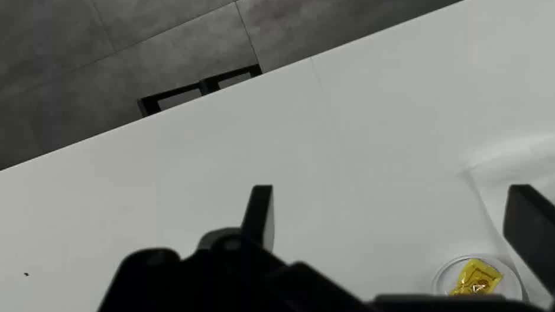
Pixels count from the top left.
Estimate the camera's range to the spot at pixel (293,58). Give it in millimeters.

~1296 millimeters

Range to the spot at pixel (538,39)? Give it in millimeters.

~370 millimeters

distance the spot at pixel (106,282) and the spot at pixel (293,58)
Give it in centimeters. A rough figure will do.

~88 centimeters

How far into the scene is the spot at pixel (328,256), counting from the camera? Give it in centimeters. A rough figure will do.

~50 centimeters

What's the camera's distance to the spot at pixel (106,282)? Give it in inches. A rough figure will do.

~23 inches

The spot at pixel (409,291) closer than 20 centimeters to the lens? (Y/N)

N

